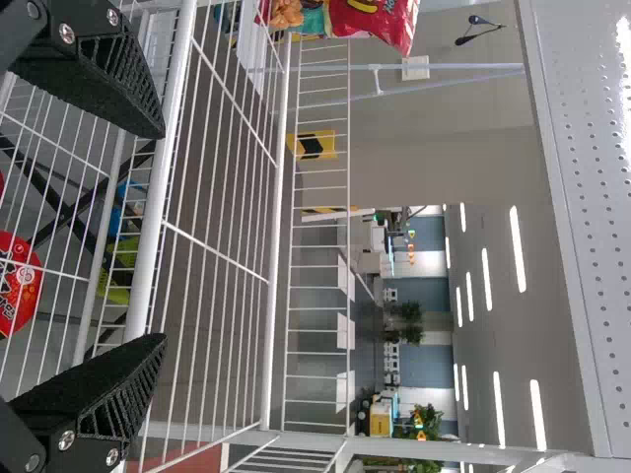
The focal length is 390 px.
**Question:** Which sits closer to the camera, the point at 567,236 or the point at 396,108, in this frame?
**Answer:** the point at 567,236

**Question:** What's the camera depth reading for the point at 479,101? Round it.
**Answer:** 160 cm

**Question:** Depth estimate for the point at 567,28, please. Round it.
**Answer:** 52 cm

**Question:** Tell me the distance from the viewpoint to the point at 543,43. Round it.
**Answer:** 52 cm

